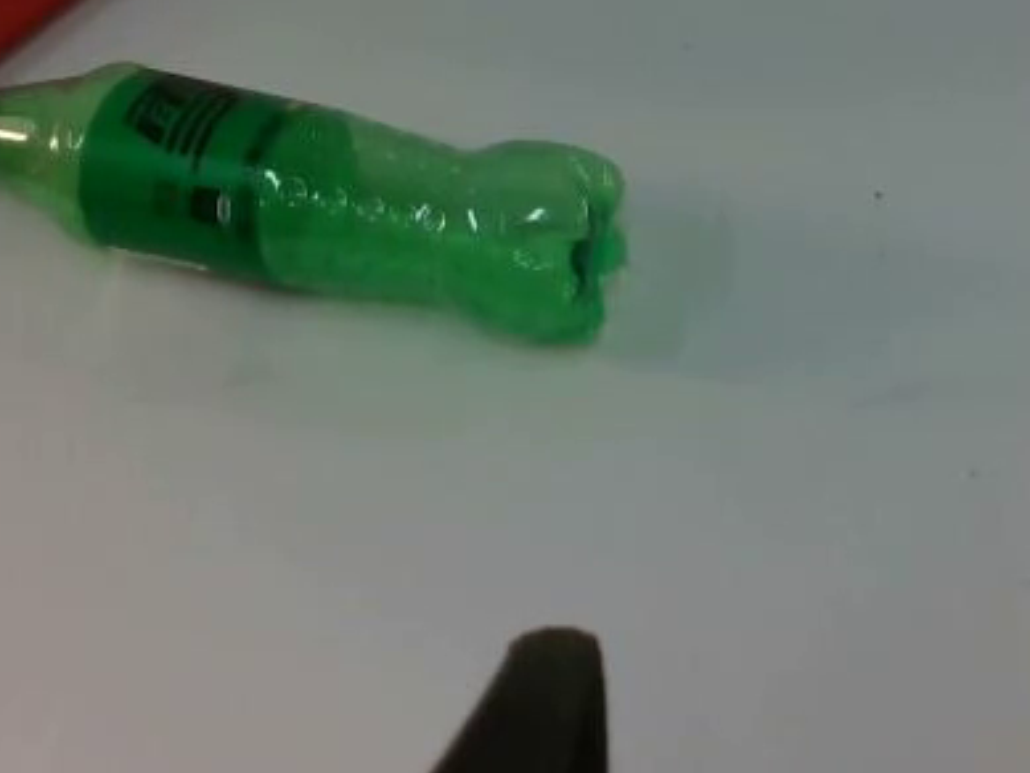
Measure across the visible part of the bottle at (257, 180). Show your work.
True span ≈ 5.4 cm
Endpoints: (238, 275), (275, 99)
Apparent span = √((275 − 238)² + (275 − 99)²) = 180 px
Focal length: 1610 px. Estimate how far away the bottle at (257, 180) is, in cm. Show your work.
Depth = focal length × true span / apparent span = 1610 × 5.4 / 180 = 48.3 cm
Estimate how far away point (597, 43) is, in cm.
58.3
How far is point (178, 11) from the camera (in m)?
0.605
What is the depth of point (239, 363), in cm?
49.4
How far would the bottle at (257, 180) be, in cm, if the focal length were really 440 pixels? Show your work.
Depth = focal length × true span / apparent span = 440 × 5.4 / 180 = 13.2 cm
